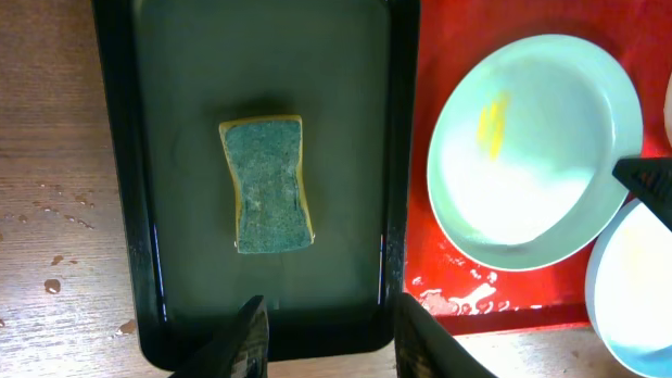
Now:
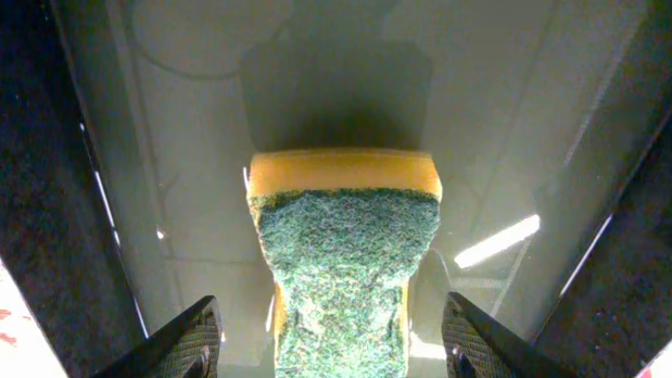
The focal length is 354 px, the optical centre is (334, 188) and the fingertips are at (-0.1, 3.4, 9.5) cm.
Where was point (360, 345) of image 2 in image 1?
[280, 210]
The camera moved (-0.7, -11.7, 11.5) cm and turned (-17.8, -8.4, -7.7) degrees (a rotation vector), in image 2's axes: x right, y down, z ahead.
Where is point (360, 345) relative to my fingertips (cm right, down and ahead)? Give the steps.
In image 1: (280, 210)
Lens distortion: small
Without the rotation = (280, 210) rotated by (17.8, 8.4, 7.7) degrees = (337, 95)
Parallax in y = 95 − 345 = -250 px
Pixels from centre = 95 − 188 = -93 px
Depth = (focal length × move down − pixels from centre × move ahead) / parallax = (354 × (-11.7) − (-93) × 11.5) / (-250) = (-4141.8 − (-1069.5)) / (-250) = -3072.3 / (-250) = 12.3 cm
Right of the camera = (x − centre x) × depth / focal length = (360 − 334) × 12.3 / 354 = 0.9 cm
Down from the camera = (y − centre y) × depth / focal length = (345 − 188) × 12.3 / 354 = 5.5 cm
Offset = (right, down, depth) − fingertips = (0.9, 5.5, 12.3) − (-0.1, 3.4, 9.5) = (1.0, 2.1, 2.8) cm
If I closed now, would that point be between the fingertips? no
